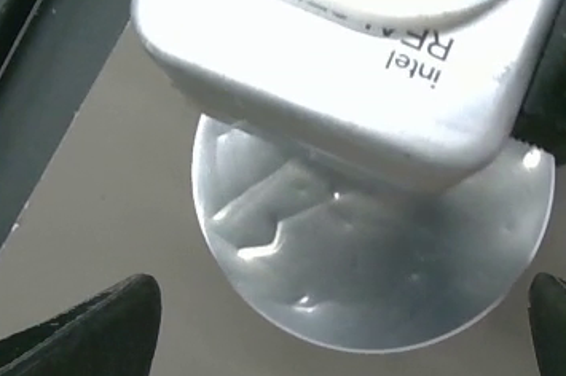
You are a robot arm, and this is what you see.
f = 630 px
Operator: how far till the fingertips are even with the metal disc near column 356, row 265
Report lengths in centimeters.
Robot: 0.5
